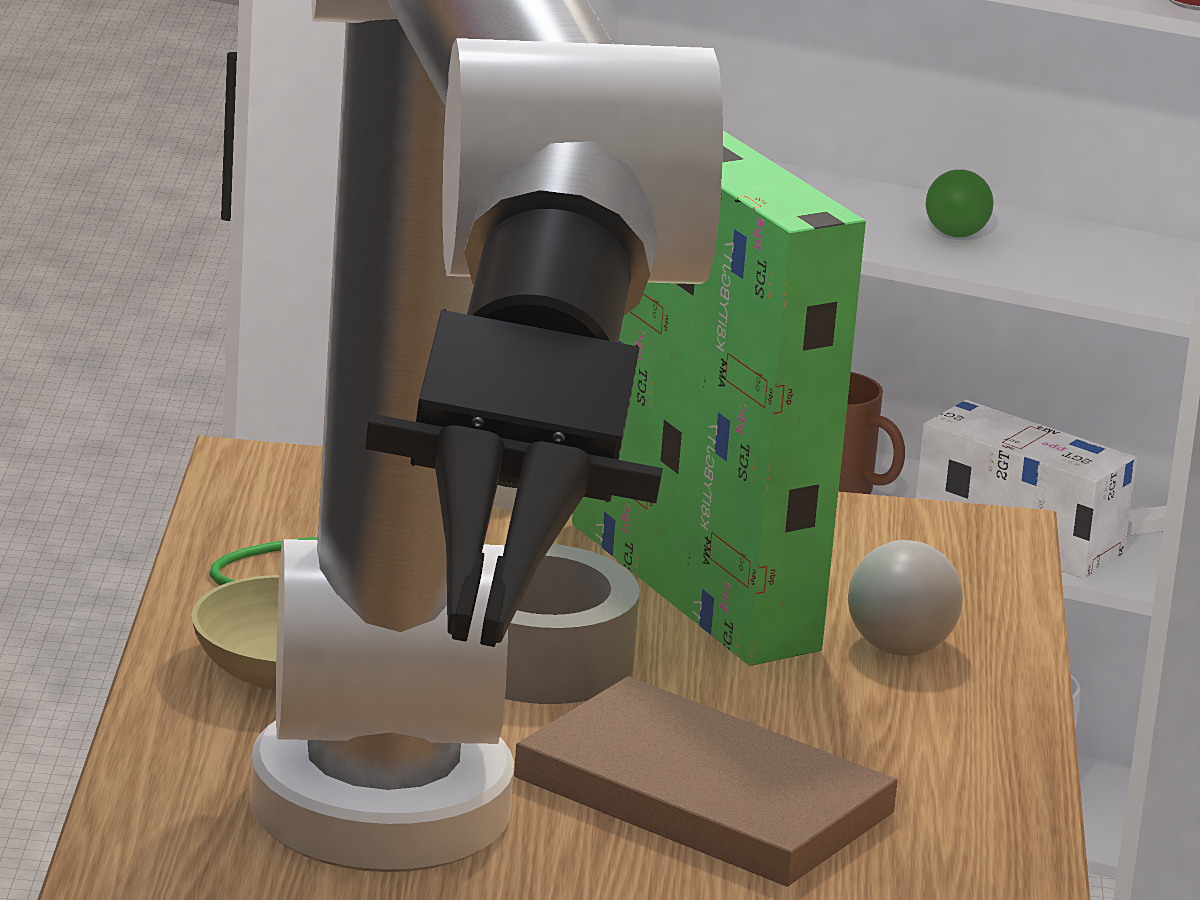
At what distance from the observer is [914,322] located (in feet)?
12.614

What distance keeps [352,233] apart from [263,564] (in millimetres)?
491

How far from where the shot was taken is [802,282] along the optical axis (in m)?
2.446

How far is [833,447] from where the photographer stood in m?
2.505

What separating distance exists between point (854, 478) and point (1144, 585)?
272 millimetres

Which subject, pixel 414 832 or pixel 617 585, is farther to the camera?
pixel 617 585

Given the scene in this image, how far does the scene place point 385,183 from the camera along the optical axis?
213.6 cm

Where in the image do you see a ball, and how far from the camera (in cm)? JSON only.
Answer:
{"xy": [905, 597], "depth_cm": 252.6}

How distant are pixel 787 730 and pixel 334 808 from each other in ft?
1.008

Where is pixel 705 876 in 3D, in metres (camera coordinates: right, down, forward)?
(0.055, 0.224, 2.315)

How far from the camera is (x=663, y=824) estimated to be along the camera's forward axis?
7.698 feet

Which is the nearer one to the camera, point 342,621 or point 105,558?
point 342,621

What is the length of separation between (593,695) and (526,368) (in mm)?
668

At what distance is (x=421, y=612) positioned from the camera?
2261 millimetres

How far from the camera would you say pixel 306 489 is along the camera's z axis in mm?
2715

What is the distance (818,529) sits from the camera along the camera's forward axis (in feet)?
8.281

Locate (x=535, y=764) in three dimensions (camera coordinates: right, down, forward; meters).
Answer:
(-0.035, 0.170, 2.386)

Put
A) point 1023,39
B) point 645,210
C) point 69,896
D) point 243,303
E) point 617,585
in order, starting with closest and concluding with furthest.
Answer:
point 645,210
point 69,896
point 617,585
point 243,303
point 1023,39
